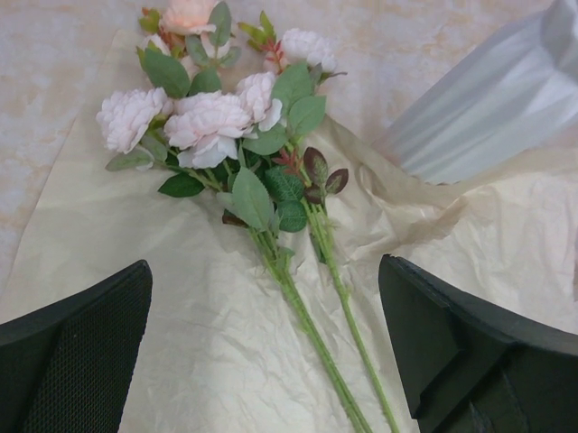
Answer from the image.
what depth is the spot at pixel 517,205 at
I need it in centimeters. The spot at pixel 517,205 sits about 41.3cm away.
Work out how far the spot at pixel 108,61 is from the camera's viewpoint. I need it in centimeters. I'd estimate 38.5cm.
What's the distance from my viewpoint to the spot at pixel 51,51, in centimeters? Somewhere near 37.4cm.
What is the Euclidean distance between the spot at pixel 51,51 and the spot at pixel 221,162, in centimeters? Close to 21.3cm.
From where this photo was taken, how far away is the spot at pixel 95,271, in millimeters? It's 336mm away.
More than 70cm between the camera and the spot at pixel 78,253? No.
